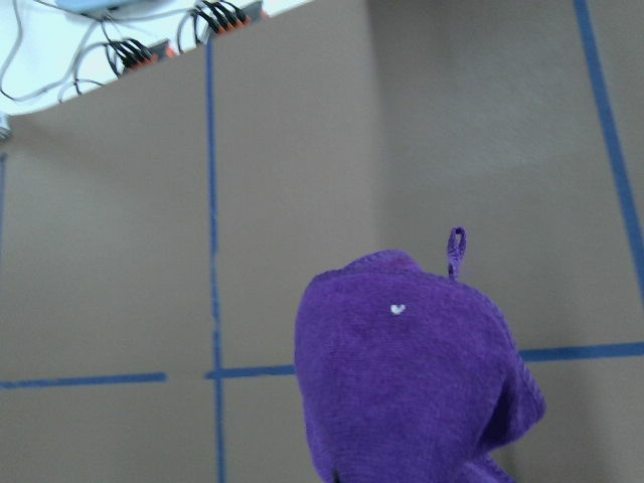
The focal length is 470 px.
[INFO] range to the spot at pixel (27, 328): 0.641 m.
[INFO] depth at the spot at pixel (186, 216): 0.554 m.
[INFO] distance camera to the spot at pixel (115, 157): 0.621 m.
[INFO] farther object (the spot at pixel (229, 359) | the spot at pixel (587, 396)): The spot at pixel (229, 359).
[INFO] closer to camera (the spot at pixel (589, 342) vs the spot at pixel (288, 391)): The spot at pixel (589, 342).
